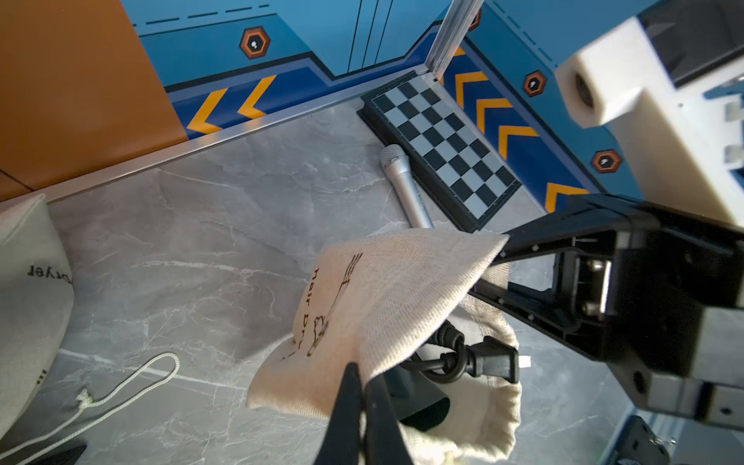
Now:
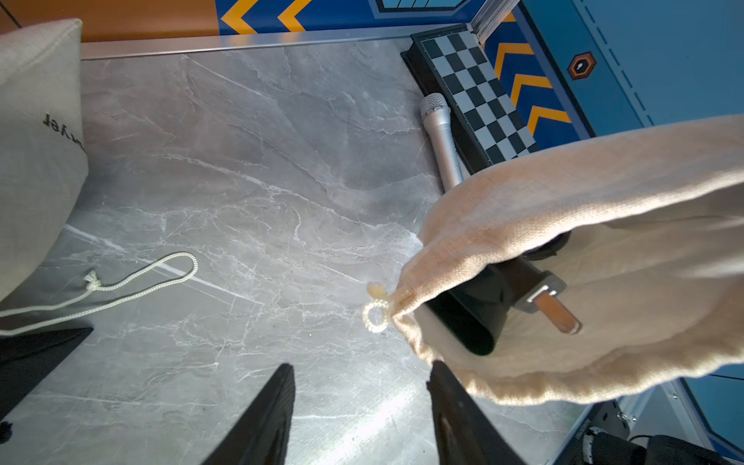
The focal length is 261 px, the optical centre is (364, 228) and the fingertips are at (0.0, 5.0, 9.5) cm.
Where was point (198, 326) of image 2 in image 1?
[183, 423]
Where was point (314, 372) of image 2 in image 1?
[301, 450]
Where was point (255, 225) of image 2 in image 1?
[230, 311]
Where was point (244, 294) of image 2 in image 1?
[225, 382]
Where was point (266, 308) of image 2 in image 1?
[247, 392]
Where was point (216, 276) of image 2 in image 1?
[198, 370]
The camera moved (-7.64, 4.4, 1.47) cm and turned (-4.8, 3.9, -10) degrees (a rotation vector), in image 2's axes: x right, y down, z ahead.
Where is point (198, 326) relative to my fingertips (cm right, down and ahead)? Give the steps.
Same point in image 1: (183, 423)
Lens distortion: small
With the camera's turn undone = (183, 423) rotated by (4.8, -3.9, 10) degrees = (136, 365)
Disparity in x = 136 − 198 = -62 px
Pixels from centre = 136 − 364 = -228 px
Depth = (focal length × move right − pixels from centre × move ahead) / disparity = (261 × (-7.64) − (-228) × 1.47) / (-62) = (-1994.04 − (-335.16)) / (-62) = -1658.88 / (-62) = 26.8 cm
Right of the camera ≈ -17.0 cm
Down from the camera ≈ 9.4 cm
Offset = (right, down, depth) − fingertips = (-17.0, 9.4, 26.8) − (0.0, 5.0, 9.5) = (-17.0, 4.4, 17.3) cm
Between the fingers? no
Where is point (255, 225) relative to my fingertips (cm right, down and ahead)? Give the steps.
Same point in image 1: (230, 311)
Lens distortion: small
With the camera's turn undone = (230, 311) rotated by (4.8, -3.9, 10) degrees = (199, 264)
Disparity in x = 199 − 255 = -56 px
Pixels from centre = 199 − 364 = -165 px
Depth = (focal length × move right − pixels from centre × move ahead) / disparity = (261 × (-7.64) − (-165) × 1.47) / (-56) = (-1994.04 − (-242.55)) / (-56) = -1751.49 / (-56) = 31.3 cm
Right of the camera = (x − centre x) × depth / focal length = (255 − 364) × 31.3 / 261 = -13.1 cm
Down from the camera = (y − centre y) × depth / focal length = (225 − 228) × 31.3 / 261 = -0.4 cm
Offset = (right, down, depth) − fingertips = (-13.1, -0.4, 31.3) − (0.0, 5.0, 9.5) = (-13.1, -5.4, 21.8) cm
Between the fingers? no
